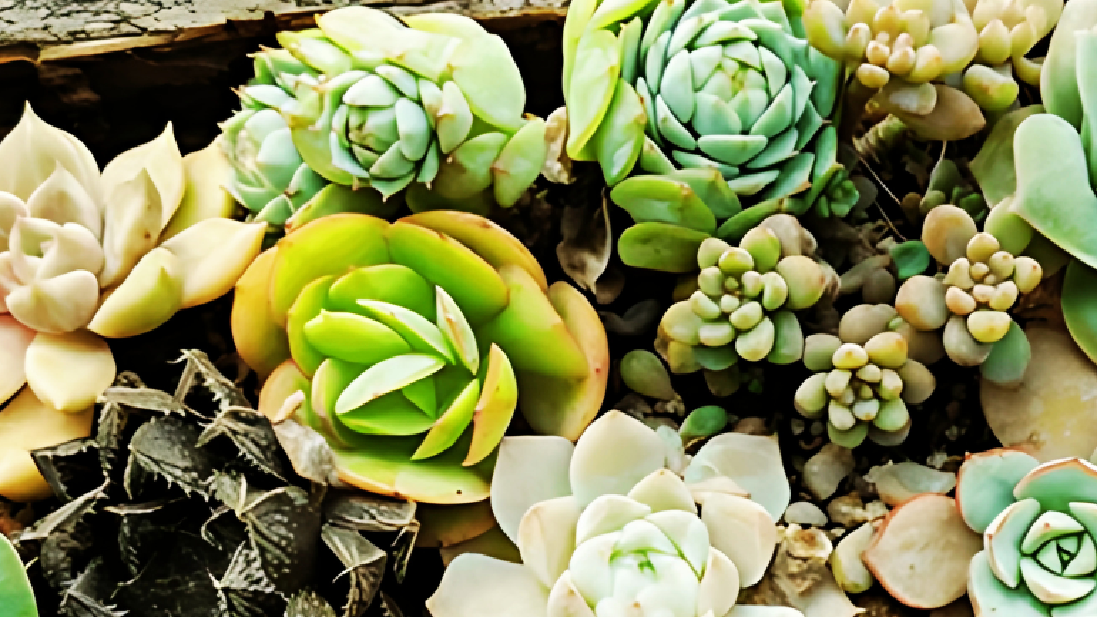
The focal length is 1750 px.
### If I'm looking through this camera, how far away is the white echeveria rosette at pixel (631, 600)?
13.2 inches.

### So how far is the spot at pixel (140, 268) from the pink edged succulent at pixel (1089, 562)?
7.9 inches.

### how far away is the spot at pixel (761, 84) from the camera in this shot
13.6 inches.

